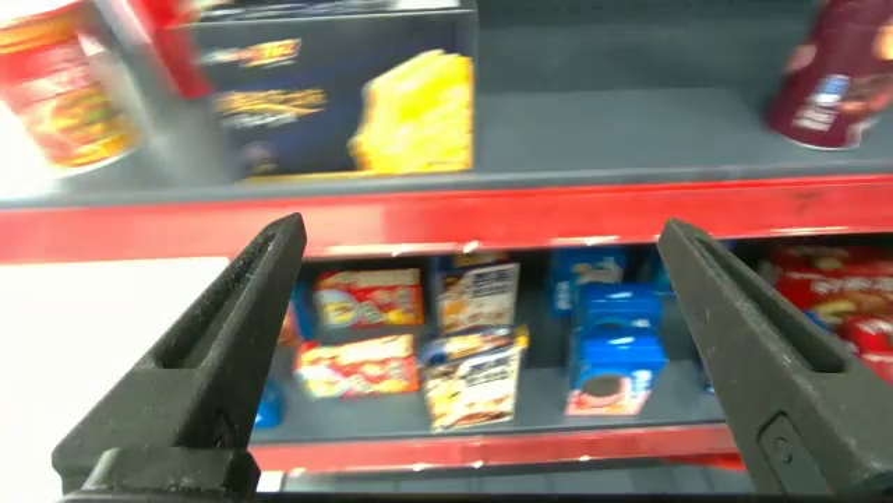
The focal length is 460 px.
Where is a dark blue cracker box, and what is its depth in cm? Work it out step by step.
Location: (332, 70)
Opposite edges: (214, 92), (473, 85)
Size in the image = √((473 − 214)² + (92 − 85)²) = 259 px
Actual size ≈ 17.0 cm
Distance = focal length × actual size ÷ size in the image = 460 × 17.0 ÷ 259 = 30.2 cm
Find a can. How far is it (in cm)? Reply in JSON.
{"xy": [53, 95], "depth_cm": 32.8}
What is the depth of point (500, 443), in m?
0.617
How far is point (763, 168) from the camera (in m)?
0.329
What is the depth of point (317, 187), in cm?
33.2
